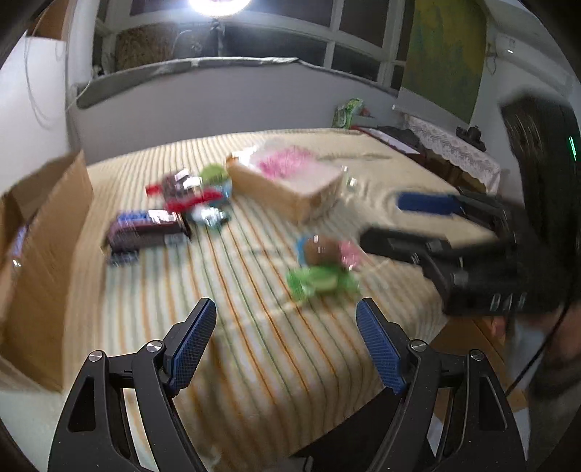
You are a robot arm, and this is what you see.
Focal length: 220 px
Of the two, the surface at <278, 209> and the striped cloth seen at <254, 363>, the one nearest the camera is the striped cloth seen at <254, 363>.
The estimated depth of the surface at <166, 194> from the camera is 7.0 inches.
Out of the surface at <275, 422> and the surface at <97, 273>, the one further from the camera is the surface at <97, 273>.
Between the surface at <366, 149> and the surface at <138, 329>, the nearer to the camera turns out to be the surface at <138, 329>.
